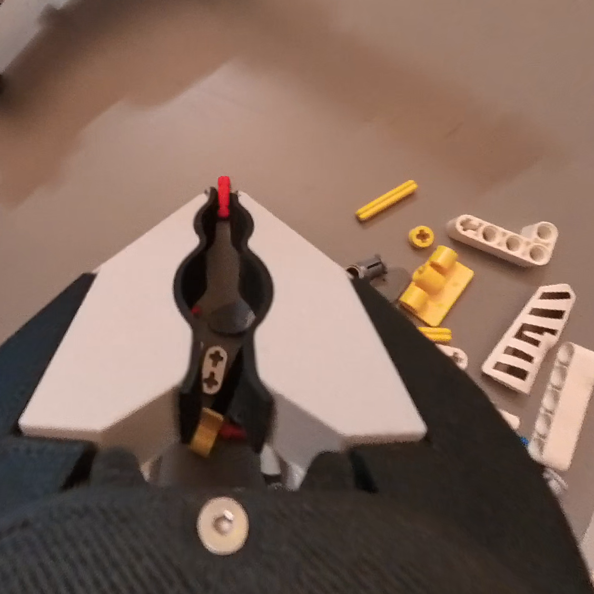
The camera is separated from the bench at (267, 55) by 6.0 inches.
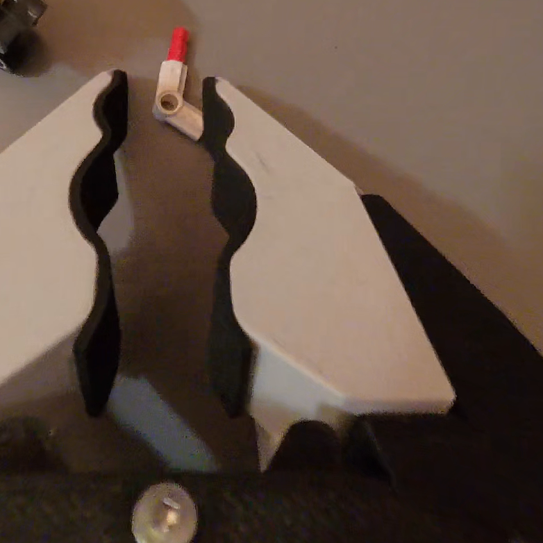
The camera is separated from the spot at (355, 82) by 6.4 inches.
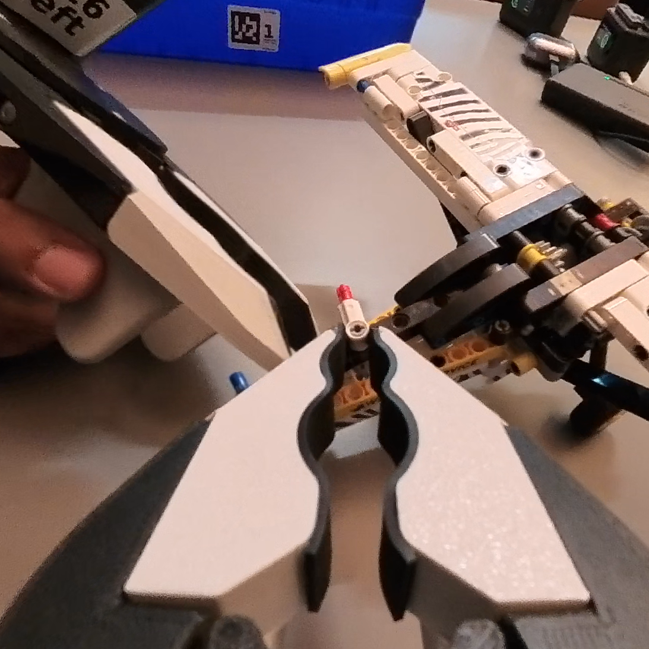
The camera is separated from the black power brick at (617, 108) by 17.4 inches.
